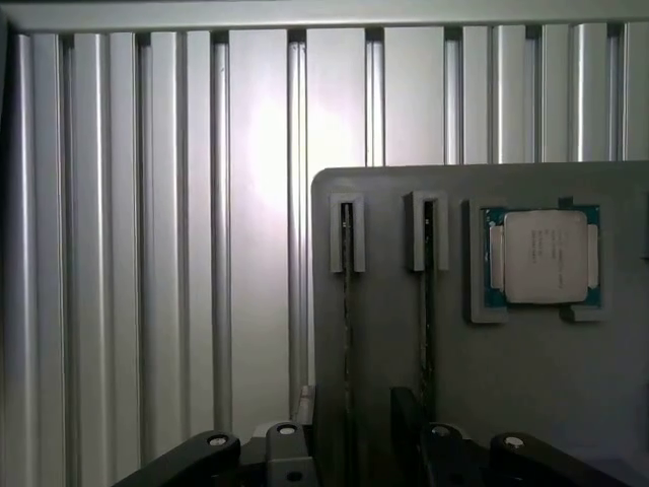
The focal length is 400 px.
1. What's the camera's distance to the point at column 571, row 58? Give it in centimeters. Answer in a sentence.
The distance from the camera to the point at column 571, row 58 is 20.0cm.
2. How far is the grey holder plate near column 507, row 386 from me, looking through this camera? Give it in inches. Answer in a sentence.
The grey holder plate near column 507, row 386 sits 7.6in from the camera.
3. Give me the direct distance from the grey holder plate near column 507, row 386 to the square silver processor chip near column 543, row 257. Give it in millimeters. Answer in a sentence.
The grey holder plate near column 507, row 386 and the square silver processor chip near column 543, row 257 sit about 66mm from each other.
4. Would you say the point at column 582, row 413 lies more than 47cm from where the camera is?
no
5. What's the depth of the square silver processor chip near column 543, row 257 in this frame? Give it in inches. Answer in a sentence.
From the lens, the square silver processor chip near column 543, row 257 is about 7.1in away.
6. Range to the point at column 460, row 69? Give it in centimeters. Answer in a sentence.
In camera coordinates, the point at column 460, row 69 has a depth of 20.2cm.
